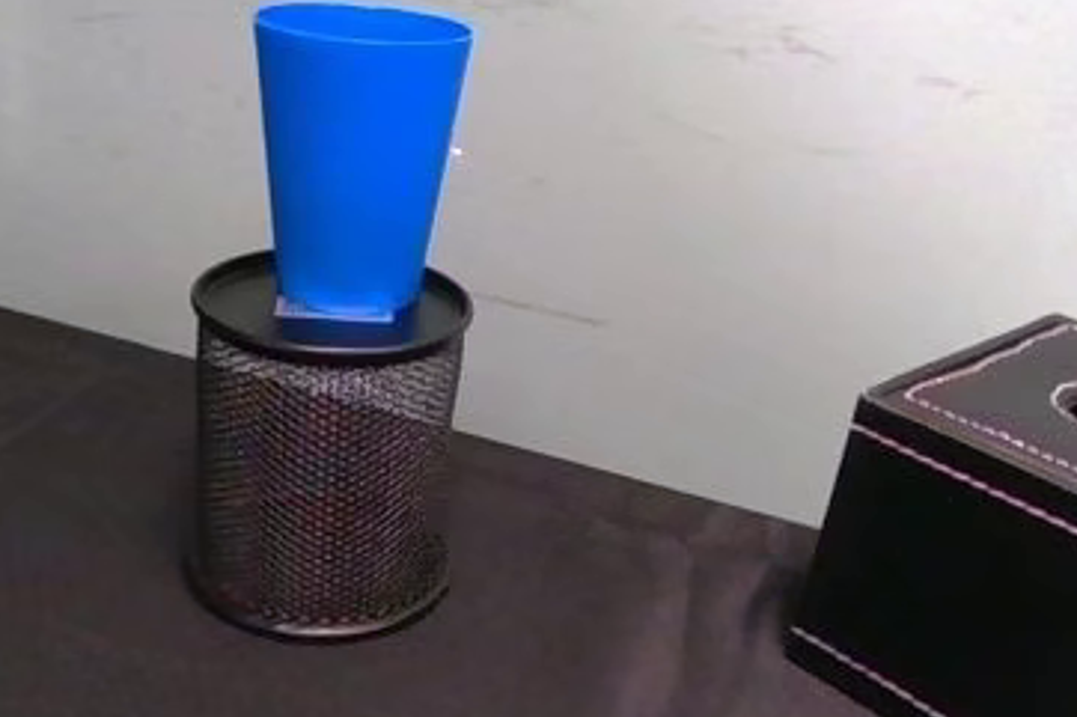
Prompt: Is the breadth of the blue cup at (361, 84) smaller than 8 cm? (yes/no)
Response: Yes

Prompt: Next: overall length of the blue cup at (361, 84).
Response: around 9.3 cm

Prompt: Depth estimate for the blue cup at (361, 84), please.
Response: Somewhere near 31.0 cm.

